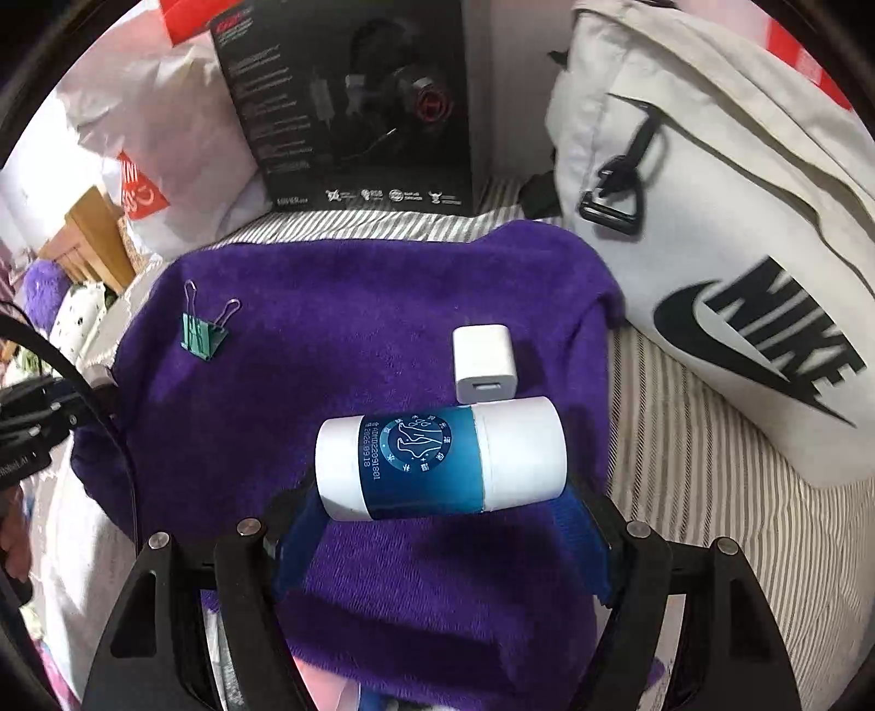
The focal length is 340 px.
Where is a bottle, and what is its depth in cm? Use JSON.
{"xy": [481, 458], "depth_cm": 9.3}
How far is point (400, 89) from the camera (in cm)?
16.7
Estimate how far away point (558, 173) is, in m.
0.163
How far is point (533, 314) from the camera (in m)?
0.173
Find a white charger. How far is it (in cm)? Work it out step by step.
Position in the image: (484, 361)
Endpoints: (454, 366), (514, 361)
Size in the image = sqrt((514 - 454)^2 + (366 - 361)^2) = 60 px
True size ≈ 2.6 cm
Distance = focal length * true size / size in the image = 340 * 2.6 / 60 = 14.7 cm
